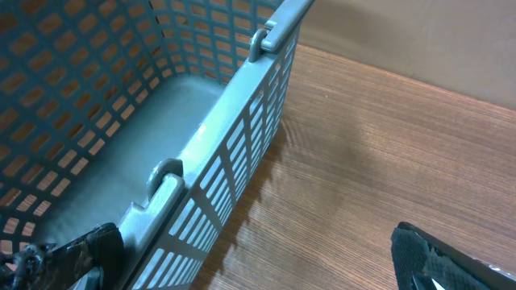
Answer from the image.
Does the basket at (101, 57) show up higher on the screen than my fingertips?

yes

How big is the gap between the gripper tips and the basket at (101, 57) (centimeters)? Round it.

36

